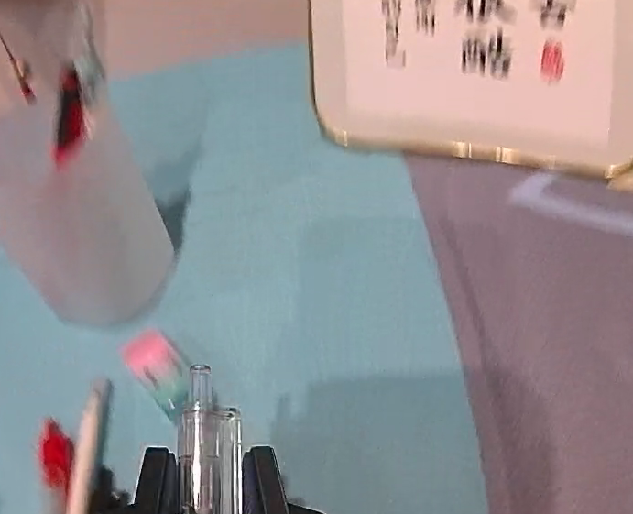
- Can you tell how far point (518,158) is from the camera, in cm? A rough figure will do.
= 30
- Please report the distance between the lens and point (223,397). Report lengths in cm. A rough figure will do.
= 23
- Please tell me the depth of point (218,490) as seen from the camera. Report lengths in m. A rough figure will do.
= 0.11
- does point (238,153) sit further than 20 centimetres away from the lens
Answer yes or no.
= Yes.
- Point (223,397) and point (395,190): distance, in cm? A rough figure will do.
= 14
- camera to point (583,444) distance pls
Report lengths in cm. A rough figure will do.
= 19
